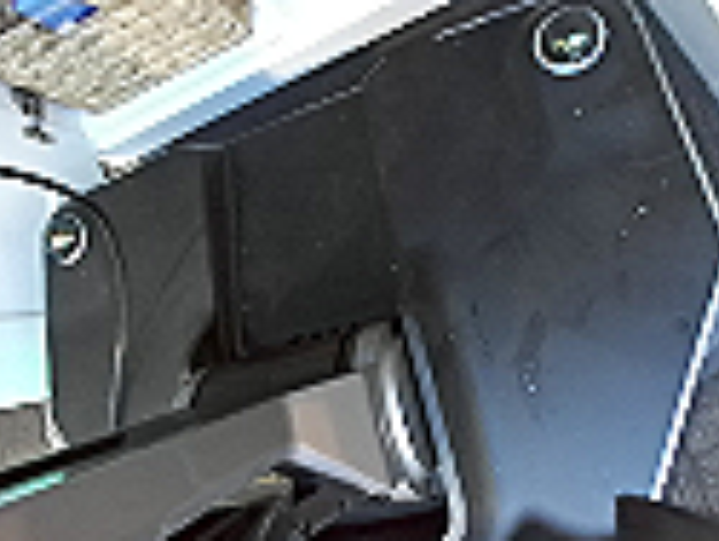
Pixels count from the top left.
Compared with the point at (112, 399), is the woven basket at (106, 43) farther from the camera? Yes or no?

yes

